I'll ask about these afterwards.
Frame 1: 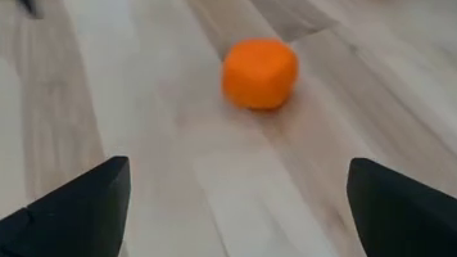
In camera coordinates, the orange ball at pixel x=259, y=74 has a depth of 21.8 cm.
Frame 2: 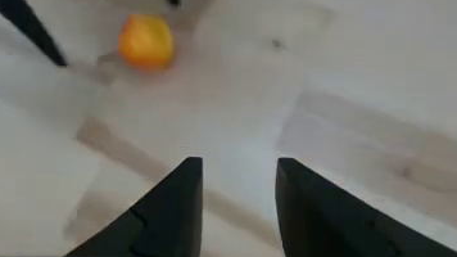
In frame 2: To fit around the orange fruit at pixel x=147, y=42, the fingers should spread 3.0 cm.
